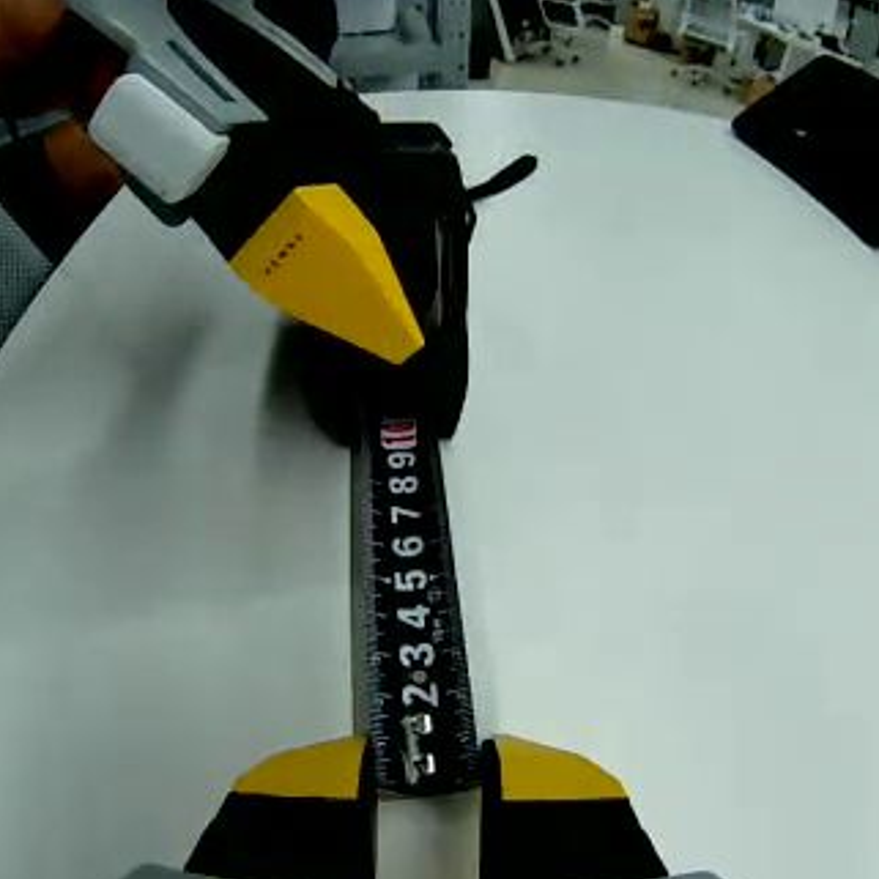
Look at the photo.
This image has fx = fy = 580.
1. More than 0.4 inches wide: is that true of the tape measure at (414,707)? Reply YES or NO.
YES
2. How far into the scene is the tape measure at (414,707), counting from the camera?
about 0.114 meters
